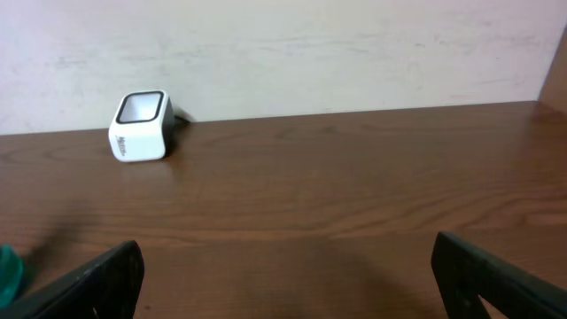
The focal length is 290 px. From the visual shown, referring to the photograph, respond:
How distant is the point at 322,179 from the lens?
405 mm

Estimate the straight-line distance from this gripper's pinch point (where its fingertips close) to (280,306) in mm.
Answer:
179

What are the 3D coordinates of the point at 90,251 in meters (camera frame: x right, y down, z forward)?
(-0.212, 0.104, 0.318)

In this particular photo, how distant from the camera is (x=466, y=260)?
0.08 meters

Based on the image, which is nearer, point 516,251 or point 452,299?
point 452,299

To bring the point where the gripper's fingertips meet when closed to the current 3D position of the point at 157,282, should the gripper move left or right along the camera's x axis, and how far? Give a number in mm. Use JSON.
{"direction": "left", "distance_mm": 120}

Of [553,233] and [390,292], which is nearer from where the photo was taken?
[390,292]

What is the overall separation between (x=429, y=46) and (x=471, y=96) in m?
0.15

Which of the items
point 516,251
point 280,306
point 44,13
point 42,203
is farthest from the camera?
point 44,13

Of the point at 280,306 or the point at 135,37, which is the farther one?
the point at 135,37

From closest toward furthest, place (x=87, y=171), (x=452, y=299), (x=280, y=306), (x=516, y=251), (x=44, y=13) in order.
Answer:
(x=452, y=299) < (x=280, y=306) < (x=516, y=251) < (x=87, y=171) < (x=44, y=13)

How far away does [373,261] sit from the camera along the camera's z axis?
28.0cm

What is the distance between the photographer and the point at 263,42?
1.747 ft

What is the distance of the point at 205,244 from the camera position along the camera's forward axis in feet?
1.04

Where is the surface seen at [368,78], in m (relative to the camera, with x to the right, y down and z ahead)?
(0.173, -0.159, 0.569)

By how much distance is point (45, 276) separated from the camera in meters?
0.29

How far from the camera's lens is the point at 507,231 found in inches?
11.84

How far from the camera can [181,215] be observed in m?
0.36

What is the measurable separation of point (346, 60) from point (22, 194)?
579 mm

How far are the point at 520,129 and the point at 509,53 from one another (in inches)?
6.43

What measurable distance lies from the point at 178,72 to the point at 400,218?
0.47 m

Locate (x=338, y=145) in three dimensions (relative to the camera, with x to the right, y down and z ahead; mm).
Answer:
(98, -21, 485)

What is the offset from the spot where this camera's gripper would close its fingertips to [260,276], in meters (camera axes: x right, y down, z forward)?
(-0.020, 0.079, 0.180)

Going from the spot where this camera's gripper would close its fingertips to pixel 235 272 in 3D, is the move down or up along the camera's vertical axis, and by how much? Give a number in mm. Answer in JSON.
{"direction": "down", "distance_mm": 77}

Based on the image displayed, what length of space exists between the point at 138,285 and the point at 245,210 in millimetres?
268

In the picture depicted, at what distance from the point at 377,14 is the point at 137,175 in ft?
1.61

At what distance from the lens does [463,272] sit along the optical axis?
0.261 feet
